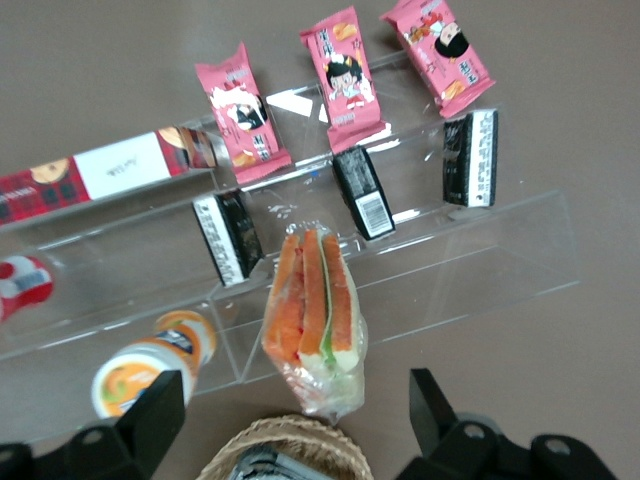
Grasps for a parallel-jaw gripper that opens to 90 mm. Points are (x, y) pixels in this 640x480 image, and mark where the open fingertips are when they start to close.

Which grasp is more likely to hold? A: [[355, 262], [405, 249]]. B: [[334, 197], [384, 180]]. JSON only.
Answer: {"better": "B", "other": "off_balance"}

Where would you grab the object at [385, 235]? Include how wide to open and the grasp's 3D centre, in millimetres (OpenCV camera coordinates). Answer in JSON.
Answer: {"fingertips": [[311, 194], [411, 193]], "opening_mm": 86, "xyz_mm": [32, -40, 331]}

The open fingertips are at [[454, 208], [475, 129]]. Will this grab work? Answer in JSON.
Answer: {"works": false, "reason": "too_narrow"}

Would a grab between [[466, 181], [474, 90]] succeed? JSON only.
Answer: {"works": false, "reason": "finger_hits_object"}

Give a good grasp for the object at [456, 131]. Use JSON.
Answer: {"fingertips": [[425, 168], [503, 169]]}

